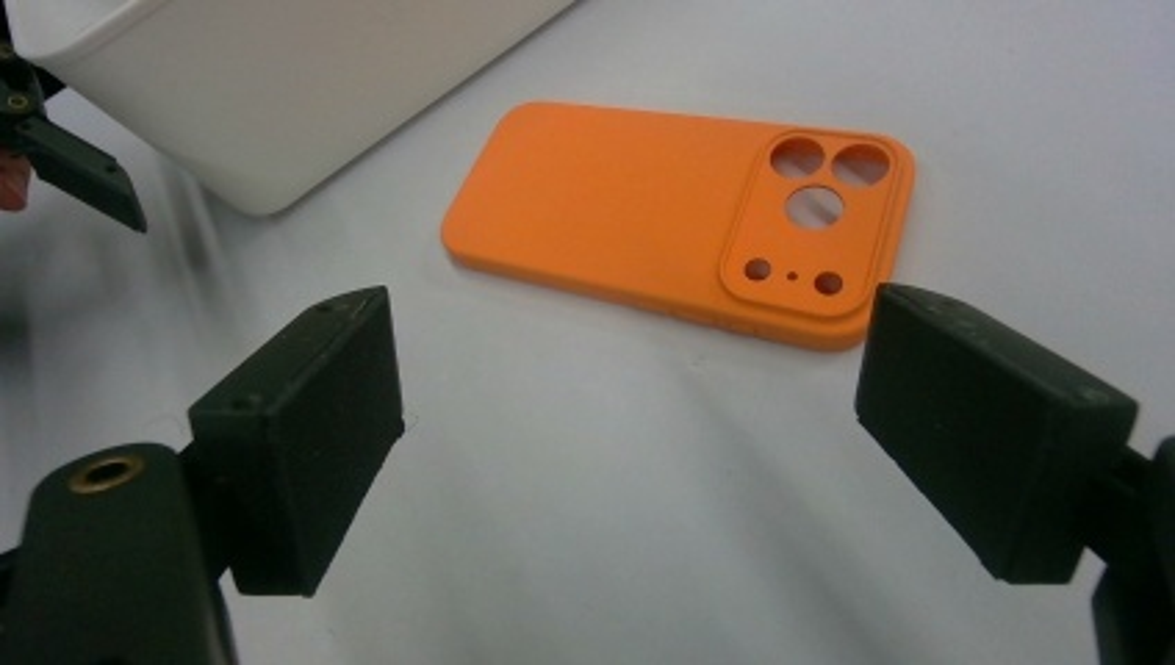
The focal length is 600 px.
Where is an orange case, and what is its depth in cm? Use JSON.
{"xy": [655, 211], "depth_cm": 20.1}
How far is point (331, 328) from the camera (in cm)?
8.6
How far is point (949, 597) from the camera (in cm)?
14.2
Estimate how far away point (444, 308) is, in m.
0.221
